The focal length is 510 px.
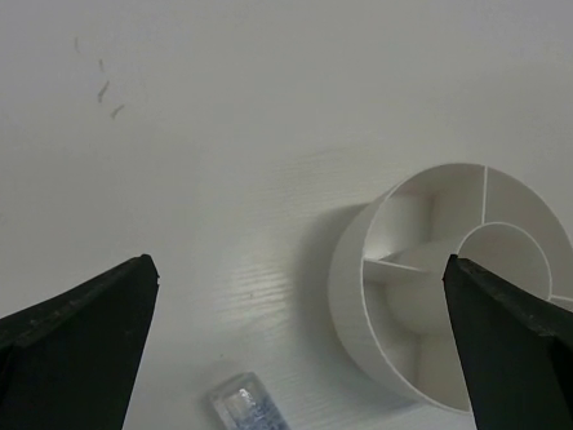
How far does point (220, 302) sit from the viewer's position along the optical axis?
1.145 ft

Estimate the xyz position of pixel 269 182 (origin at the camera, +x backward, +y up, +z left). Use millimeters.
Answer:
(-374, 24, 12)

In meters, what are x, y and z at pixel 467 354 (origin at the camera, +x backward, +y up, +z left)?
(-0.126, -0.036, -0.046)

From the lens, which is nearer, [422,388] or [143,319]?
[143,319]

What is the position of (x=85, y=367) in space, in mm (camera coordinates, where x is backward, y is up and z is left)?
(-110, -32, 42)

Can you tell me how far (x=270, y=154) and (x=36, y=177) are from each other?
0.158m

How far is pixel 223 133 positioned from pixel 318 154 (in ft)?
0.237

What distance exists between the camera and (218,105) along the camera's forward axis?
1.244ft

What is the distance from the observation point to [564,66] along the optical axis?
457mm

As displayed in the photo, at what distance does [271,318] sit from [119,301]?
23.4 centimetres

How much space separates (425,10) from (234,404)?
357mm

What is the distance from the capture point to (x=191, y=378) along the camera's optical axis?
13.20 inches

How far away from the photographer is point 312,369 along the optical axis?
1.153ft

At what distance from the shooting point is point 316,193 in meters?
0.380

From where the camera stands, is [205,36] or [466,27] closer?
[205,36]

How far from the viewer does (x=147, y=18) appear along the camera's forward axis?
0.383 m

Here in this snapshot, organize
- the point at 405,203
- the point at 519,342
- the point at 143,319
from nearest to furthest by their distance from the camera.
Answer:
1. the point at 519,342
2. the point at 143,319
3. the point at 405,203

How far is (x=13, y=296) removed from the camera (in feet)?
1.068

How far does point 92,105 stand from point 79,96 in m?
0.011

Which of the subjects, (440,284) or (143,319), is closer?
(143,319)

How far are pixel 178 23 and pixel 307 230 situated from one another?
7.27 inches

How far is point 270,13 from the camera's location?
0.405 meters

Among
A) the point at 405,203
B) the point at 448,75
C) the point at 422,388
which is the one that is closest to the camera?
the point at 422,388
